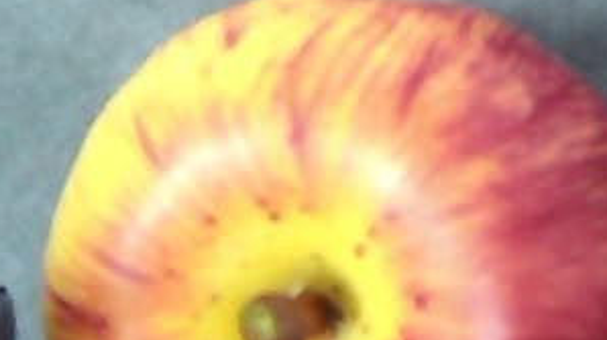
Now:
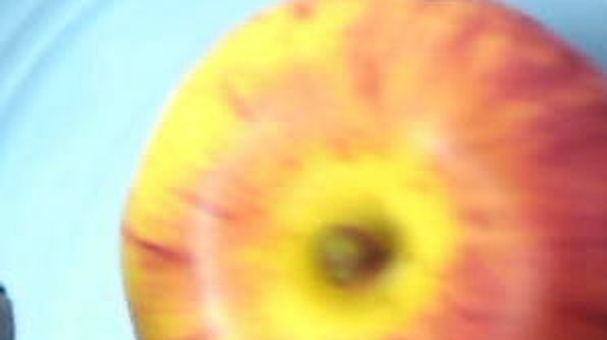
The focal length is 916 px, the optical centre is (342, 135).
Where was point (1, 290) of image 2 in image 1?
on the gripper
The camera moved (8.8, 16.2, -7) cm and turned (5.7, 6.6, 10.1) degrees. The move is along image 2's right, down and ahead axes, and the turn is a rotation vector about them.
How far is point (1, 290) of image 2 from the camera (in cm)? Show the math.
Same point in image 1: it moves with the camera, so can't triangulate
Estimated depth ≈ 12.7 cm
